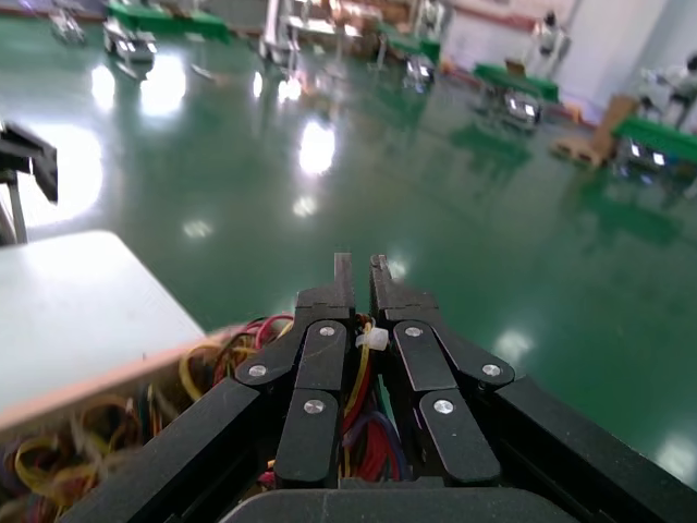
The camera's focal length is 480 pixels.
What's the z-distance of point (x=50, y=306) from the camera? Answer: 99.6 cm.
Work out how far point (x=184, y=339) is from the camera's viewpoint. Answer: 99.9 cm.
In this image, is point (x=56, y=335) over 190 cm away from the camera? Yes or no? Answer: No.
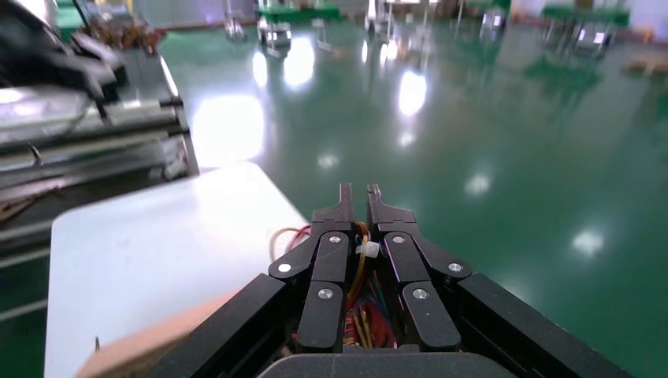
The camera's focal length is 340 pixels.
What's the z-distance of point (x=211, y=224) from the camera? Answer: 94.0 cm.
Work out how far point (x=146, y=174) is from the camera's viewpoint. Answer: 175.2 cm.
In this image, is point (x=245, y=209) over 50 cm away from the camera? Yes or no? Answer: Yes.
